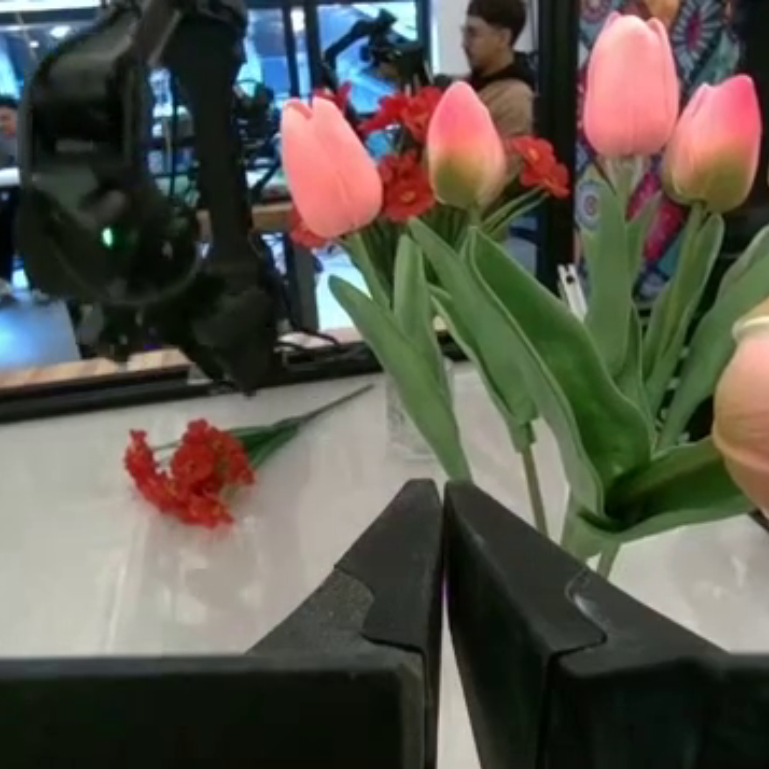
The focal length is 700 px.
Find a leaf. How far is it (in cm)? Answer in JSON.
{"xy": [427, 408], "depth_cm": 25.9}
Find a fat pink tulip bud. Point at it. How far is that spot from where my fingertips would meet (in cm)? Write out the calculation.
Where the fingertips would meet: at (440, 516), depth ≈ 11.0 cm
Fat pink tulip bud: at (328, 162), depth ≈ 23.1 cm
Forward = object depth − fingertip depth = 23.1 − 11.0 = 12.1 cm
Right of the fingertips ≈ -2.6 cm
Down from the fingertips ≈ -9.6 cm
Distance = √(forward² + right² + down²) = √(12.1² + (-2.6)² + (-9.6)²) = 15.7 cm
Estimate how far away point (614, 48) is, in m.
0.24
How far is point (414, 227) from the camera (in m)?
0.29
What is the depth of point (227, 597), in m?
0.48
